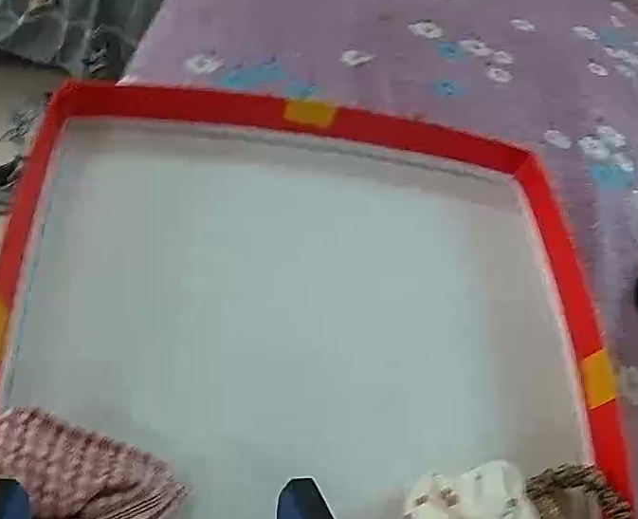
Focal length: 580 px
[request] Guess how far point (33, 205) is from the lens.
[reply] 9.1 in.
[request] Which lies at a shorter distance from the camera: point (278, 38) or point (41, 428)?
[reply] Point (41, 428).
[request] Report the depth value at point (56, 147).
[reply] 10.2 in.
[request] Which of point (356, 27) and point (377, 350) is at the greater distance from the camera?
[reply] Point (356, 27).
